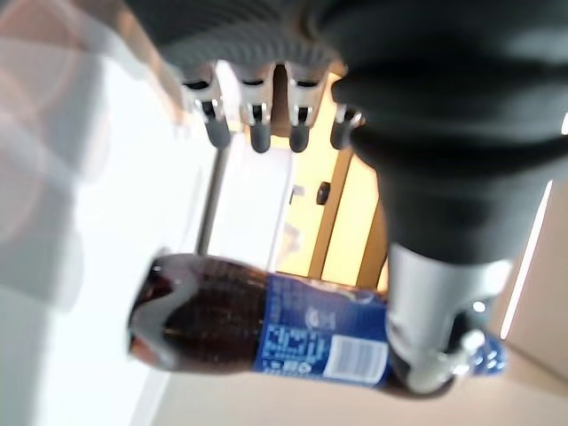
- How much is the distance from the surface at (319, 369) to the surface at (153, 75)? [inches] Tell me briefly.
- They're about 5.9 inches apart.
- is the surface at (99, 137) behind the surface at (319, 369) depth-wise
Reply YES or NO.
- NO
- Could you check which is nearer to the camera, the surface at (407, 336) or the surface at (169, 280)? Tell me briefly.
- Closer: the surface at (407, 336)
